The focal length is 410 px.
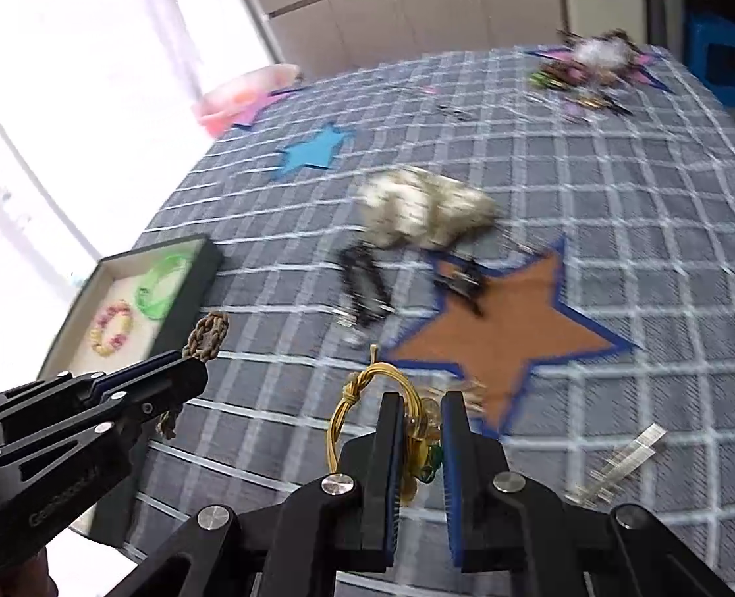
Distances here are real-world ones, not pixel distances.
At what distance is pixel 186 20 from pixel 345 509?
1.560 meters

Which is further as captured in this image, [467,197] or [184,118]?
[184,118]

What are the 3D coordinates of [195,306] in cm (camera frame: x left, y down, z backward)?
(15.7, 0.7, -34.5)

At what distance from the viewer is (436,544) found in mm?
175

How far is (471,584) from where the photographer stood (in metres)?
0.156

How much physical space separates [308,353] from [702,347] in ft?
0.847

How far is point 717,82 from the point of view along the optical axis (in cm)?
94.5

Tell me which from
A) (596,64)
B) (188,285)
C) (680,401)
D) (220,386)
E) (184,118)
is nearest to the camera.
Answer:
(680,401)

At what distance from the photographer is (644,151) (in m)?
0.298

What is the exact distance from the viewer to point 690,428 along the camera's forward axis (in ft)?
0.513

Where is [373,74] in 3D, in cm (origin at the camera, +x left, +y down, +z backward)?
(-0.1, -38.3, -61.7)

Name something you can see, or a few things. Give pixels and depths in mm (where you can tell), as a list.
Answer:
- silver clip [627, 457]: 164 mm
- braided bracelet [208, 336]
- tray [192, 282]: 344 mm
- yellow cord bracelet [350, 400]

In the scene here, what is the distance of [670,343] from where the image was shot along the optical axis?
18.9cm

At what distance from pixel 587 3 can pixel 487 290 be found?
4.500 feet

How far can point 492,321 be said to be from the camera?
245mm

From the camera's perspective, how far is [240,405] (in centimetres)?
27.0

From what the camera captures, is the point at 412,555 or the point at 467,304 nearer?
the point at 412,555

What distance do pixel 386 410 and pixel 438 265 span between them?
0.635ft
